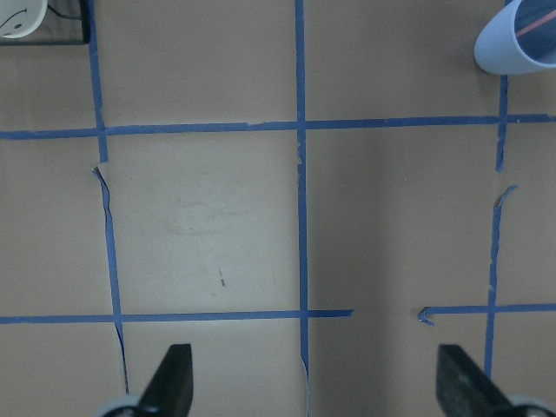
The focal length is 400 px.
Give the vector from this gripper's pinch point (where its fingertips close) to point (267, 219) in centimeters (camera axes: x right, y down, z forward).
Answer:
(-3.0, -4.4, 33.9)

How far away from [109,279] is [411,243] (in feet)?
1.262

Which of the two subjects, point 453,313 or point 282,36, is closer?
point 282,36

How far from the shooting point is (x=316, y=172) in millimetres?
490

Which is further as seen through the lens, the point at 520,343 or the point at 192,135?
the point at 520,343

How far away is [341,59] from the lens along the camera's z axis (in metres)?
0.469

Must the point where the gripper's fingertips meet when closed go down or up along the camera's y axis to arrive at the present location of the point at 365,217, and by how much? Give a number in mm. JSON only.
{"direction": "up", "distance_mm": 46}

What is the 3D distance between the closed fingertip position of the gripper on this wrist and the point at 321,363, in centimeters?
40.0

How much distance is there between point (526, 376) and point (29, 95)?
2.378 ft

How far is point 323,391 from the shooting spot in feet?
1.762

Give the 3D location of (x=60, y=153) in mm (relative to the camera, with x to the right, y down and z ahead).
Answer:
(-268, -66, 486)

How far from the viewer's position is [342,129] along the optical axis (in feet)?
1.580

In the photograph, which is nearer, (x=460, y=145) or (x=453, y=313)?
(x=460, y=145)

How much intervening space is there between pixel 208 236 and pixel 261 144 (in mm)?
132

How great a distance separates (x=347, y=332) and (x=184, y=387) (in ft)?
1.374

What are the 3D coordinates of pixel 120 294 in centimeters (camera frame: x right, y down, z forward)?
(-20.7, 11.2, 51.6)

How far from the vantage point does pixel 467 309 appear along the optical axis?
20.40 inches

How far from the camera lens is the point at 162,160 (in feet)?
1.600

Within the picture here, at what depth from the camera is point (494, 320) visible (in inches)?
20.51

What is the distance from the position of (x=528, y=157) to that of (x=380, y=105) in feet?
0.634

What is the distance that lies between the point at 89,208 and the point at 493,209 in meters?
0.499

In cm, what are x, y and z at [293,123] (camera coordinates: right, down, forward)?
(1.4, -10.0, 48.1)

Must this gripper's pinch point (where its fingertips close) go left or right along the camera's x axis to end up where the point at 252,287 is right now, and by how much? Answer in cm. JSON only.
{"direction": "left", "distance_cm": 4.9}

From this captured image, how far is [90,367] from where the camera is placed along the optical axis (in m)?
0.532

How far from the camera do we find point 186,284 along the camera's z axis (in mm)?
513
